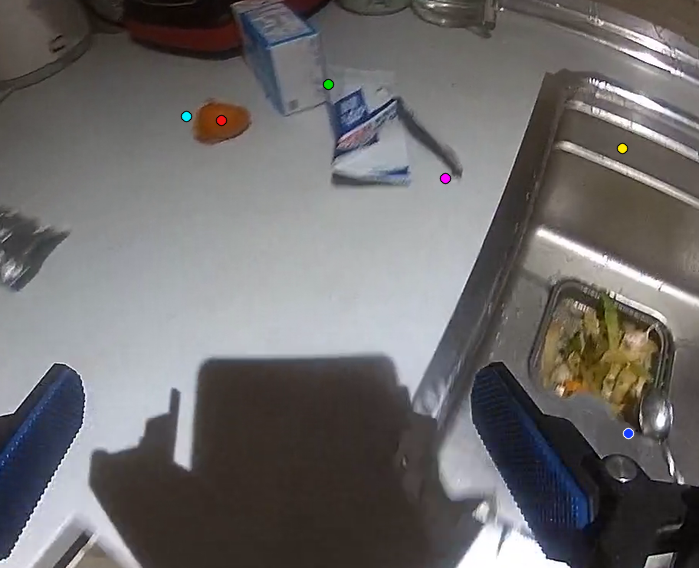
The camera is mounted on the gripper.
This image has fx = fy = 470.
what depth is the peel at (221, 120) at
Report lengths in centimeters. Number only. 32.2
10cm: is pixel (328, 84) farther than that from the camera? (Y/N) Y
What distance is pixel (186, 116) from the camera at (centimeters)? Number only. 35.9
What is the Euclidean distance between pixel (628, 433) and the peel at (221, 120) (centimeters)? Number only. 45.9
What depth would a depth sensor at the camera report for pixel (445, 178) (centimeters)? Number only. 30.6
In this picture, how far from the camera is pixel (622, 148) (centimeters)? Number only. 39.6
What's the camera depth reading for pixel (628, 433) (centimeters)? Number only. 38.5
